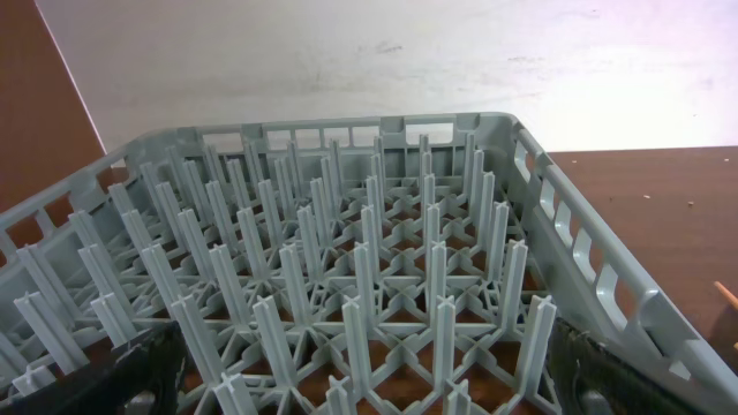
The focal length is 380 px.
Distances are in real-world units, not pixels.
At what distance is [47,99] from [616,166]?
2.753 feet

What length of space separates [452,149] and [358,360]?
334 mm

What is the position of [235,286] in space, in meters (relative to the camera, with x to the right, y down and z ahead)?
(-0.104, 0.061, 0.291)

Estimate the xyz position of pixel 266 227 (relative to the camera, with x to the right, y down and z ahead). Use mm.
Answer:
(-117, 22, 427)

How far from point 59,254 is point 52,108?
0.327 meters

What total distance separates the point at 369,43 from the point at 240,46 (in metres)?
0.194

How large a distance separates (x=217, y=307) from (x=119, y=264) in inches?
6.02

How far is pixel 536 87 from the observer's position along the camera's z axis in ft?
1.803

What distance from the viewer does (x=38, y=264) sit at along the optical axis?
1.061ft

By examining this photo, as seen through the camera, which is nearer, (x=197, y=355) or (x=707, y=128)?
(x=197, y=355)

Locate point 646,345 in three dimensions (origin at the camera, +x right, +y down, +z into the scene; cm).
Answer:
(14.6, 7.2, 19.6)

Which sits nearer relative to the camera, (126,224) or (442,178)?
(126,224)

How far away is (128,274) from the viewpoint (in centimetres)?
37.7

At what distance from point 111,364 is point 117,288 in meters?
0.292

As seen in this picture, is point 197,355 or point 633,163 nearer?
point 197,355

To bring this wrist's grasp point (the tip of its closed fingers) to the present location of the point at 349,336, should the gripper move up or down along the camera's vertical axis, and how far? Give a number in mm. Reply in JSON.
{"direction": "down", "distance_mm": 45}

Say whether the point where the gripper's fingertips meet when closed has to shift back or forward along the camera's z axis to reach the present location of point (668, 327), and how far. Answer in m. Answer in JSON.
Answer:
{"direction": "forward", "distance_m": 0.087}

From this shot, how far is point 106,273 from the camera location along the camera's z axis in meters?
0.303

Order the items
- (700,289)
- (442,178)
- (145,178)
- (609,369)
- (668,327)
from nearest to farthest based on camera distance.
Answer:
(609,369) → (668,327) → (700,289) → (145,178) → (442,178)

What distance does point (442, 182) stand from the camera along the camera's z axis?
1.660ft

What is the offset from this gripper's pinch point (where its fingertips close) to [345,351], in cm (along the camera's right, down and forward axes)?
(-1.8, 7.7, 19.5)

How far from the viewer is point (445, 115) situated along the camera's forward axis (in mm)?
481

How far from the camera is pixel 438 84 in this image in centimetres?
56.1

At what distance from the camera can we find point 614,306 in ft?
0.778

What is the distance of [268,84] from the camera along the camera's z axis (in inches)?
22.97

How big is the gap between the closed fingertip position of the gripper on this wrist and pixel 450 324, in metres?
0.138

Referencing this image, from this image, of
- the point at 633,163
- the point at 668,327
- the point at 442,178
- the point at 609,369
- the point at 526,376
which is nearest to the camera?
the point at 609,369
